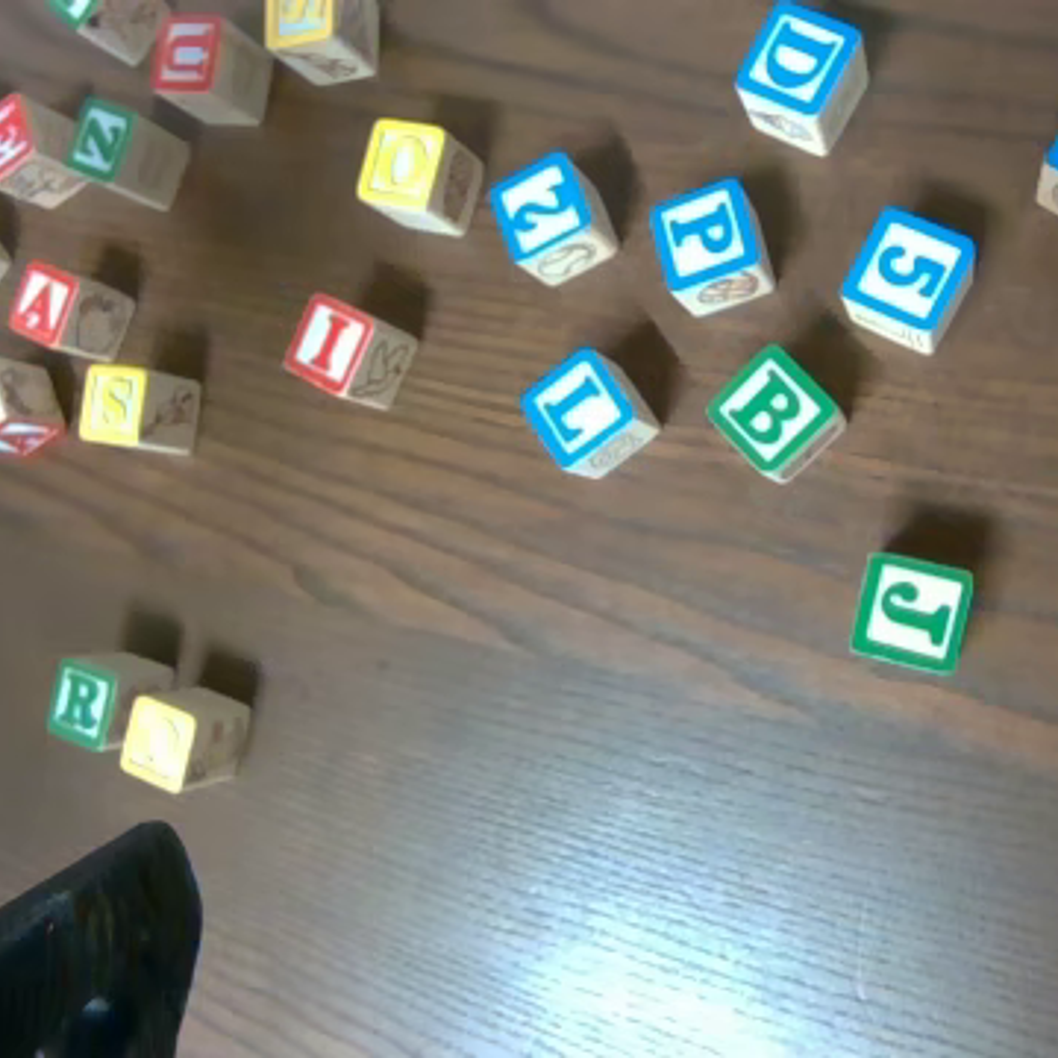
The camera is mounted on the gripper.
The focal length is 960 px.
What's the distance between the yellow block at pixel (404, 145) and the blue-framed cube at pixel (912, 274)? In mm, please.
182
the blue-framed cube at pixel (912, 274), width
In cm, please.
3.2
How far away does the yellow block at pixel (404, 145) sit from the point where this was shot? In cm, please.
33.4
